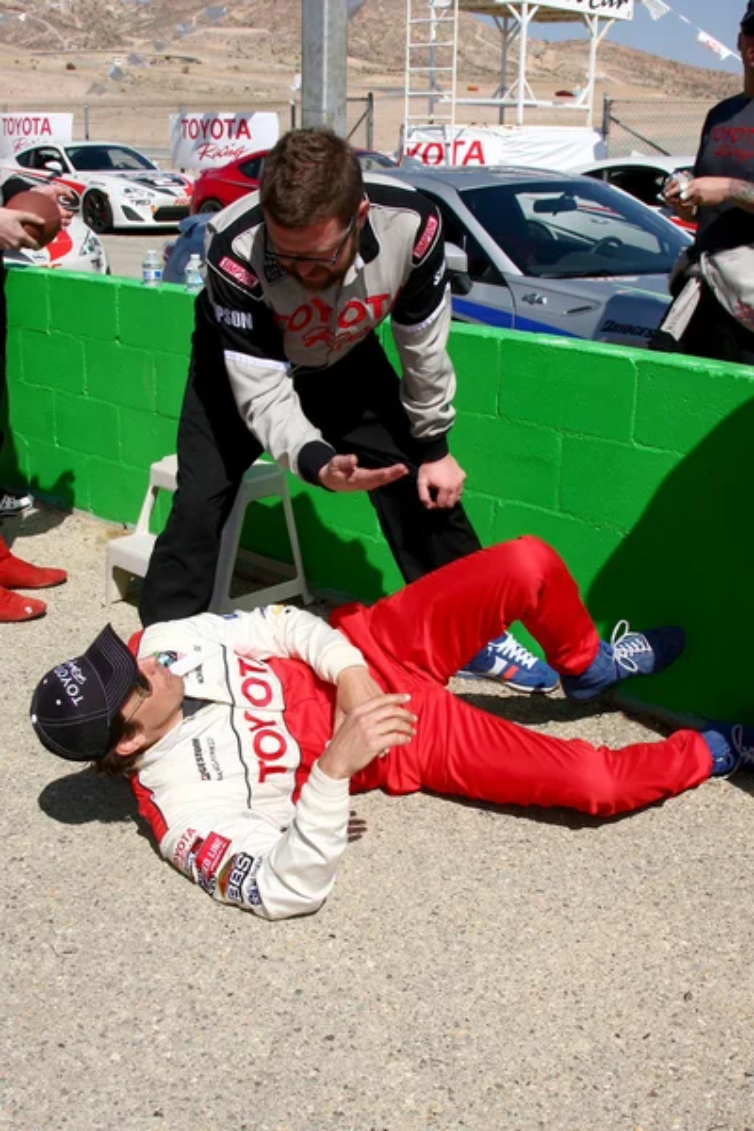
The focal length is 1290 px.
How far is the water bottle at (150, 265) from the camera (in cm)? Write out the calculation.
Edges: (152, 250), (152, 286)
Physical span ≈ 15.5 cm
Apparent span = 286 − 250 = 36 px
Distance = focal length × physical span ÷ apparent span = 1290 × 15.5 ÷ 36 = 555.4 cm
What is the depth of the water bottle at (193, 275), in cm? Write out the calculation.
Edges: (195, 253), (195, 296)
Physical span ≈ 18.3 cm
Apparent span = 296 − 253 = 43 px
Distance = focal length × physical span ÷ apparent span = 1290 × 18.3 ÷ 43 = 549.0 cm
